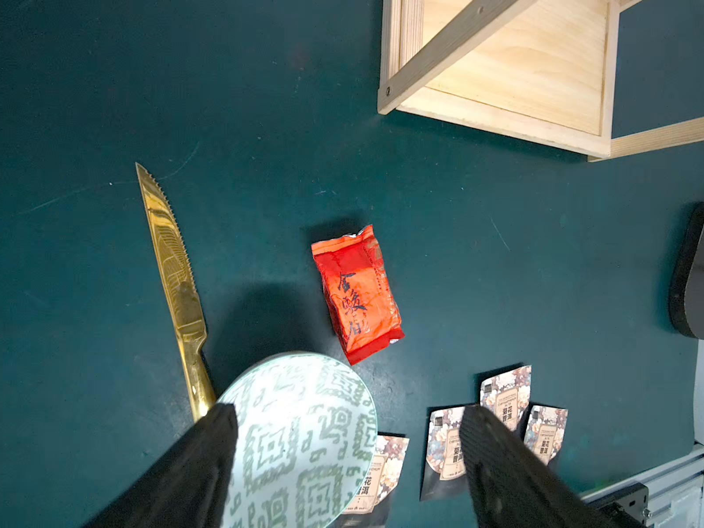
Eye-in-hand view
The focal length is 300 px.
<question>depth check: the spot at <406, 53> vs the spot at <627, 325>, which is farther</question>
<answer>the spot at <627, 325></answer>
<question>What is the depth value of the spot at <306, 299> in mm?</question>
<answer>244 millimeters</answer>
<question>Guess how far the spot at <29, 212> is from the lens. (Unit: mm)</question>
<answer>174 millimeters</answer>
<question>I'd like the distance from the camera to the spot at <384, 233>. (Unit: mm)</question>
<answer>267 millimeters</answer>
